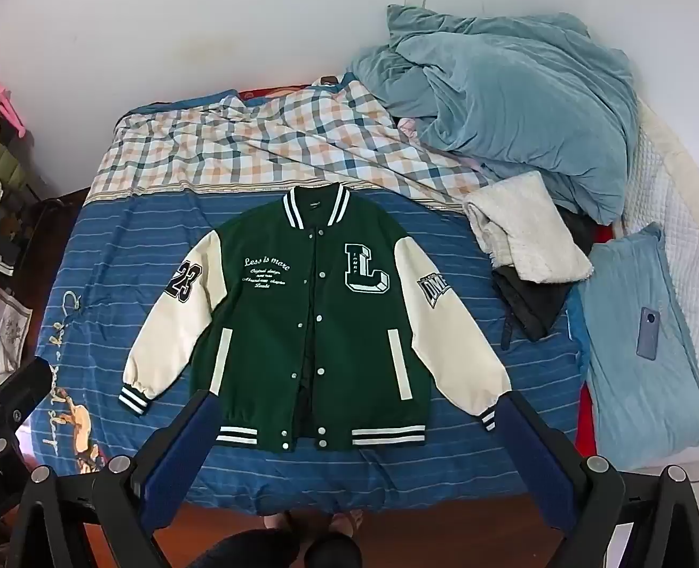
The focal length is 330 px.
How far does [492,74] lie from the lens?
65.9 centimetres

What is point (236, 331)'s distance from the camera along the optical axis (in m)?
0.693

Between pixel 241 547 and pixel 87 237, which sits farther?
pixel 87 237

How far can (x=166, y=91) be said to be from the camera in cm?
107.9

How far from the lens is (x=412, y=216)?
0.859 meters

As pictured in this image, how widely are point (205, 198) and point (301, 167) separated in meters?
0.297

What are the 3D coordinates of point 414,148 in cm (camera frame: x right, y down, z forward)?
(19.0, -40.4, 91.2)

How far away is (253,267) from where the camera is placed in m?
0.766

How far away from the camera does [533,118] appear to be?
65.6 centimetres

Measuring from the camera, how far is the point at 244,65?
3.471 ft

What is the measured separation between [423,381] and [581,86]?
92.8cm

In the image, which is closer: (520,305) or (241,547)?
(241,547)

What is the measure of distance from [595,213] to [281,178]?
943 mm

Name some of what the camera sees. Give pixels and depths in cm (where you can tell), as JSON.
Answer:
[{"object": "phone", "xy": [648, 334]}, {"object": "light blue pillow", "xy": [643, 364]}, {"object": "cream fleece", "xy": [525, 228], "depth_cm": 73.9}, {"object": "dark garment", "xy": [531, 305], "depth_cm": 70.3}]

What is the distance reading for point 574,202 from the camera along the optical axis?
810 mm

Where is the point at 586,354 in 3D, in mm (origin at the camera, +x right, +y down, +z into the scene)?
(589, 169, 653)

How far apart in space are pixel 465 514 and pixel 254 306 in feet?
3.220
